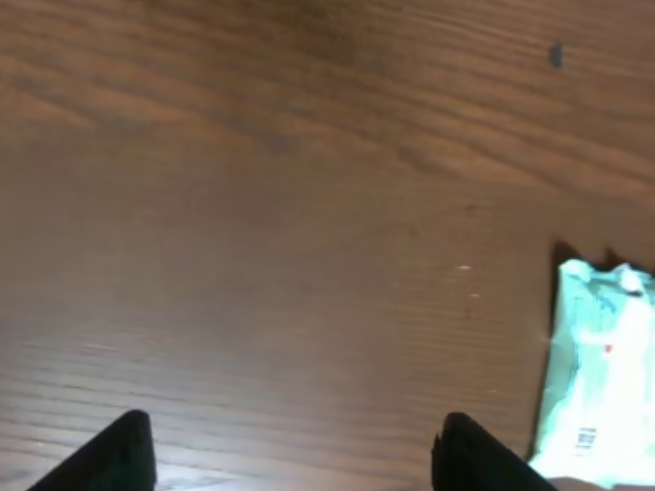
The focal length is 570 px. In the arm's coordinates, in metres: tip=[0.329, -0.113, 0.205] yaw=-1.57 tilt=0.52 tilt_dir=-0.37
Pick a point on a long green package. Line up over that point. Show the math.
Long green package: at (621, 305)
Going straight down, the gripper lands at: (206, 313)
Offset right in the picture ≈ 0.233 m
Offset up in the picture ≈ 0.006 m
Picture right, in the arm's axes = (cos(yaw), sin(yaw)) = (cos(-1.57), sin(-1.57)) = (0.001, -1.000)
Picture up, in the arm's axes = (-sin(yaw), cos(yaw)) = (1.000, 0.001)
Move = offset right × picture right + offset up × picture up = 0.233 × (0.001, -1.000) + 0.006 × (1.000, 0.001) = (0.006, -0.233) m
New position = tip + move = (0.329, -0.113) + (0.006, -0.233) = (0.335, -0.346) m
Distance to move = √(0.006² + (-0.233)²) = 0.233 m
Already lined up (within 0.02 m)? 0.233 ≥ 0.02, so no
